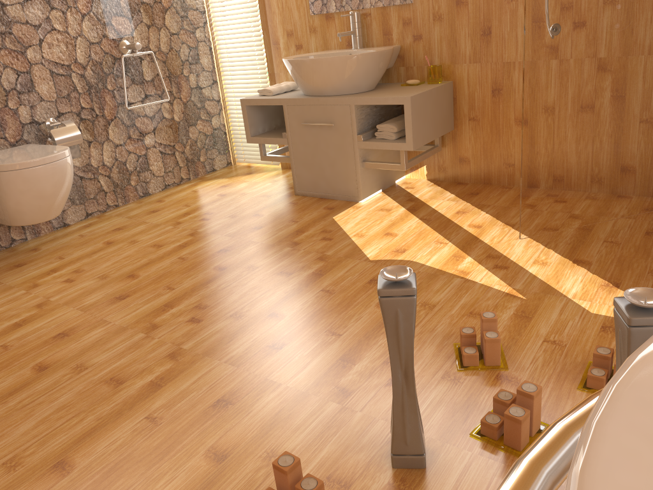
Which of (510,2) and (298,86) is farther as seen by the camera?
(298,86)

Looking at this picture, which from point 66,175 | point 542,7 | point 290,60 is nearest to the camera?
point 542,7

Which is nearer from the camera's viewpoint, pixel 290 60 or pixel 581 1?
pixel 581 1

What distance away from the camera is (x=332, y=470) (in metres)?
1.31

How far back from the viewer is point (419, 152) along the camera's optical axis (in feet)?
11.0

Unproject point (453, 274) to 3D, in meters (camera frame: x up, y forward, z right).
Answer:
(-0.11, 2.18, 0.49)

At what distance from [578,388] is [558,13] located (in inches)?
53.8

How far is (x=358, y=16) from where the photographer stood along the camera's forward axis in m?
3.21

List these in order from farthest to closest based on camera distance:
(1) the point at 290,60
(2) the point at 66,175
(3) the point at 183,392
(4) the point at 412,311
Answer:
(1) the point at 290,60 → (2) the point at 66,175 → (3) the point at 183,392 → (4) the point at 412,311

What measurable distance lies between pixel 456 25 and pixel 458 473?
2.41m

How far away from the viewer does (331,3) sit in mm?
3336

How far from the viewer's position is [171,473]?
1.36 meters

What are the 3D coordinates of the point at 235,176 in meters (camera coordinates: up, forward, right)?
(0.48, 3.98, -0.64)

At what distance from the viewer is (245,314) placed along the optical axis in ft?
6.76

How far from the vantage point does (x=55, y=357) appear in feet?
6.30

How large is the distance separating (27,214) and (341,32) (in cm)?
189

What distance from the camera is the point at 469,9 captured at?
2.90m

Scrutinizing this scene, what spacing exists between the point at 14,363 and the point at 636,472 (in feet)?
6.61

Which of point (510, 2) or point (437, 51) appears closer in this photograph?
point (510, 2)

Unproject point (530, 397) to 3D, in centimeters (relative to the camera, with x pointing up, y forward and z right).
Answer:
(-35, 130, 47)

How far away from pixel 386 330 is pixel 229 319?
999 millimetres

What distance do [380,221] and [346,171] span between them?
0.44 metres

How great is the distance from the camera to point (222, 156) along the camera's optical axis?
13.7 ft
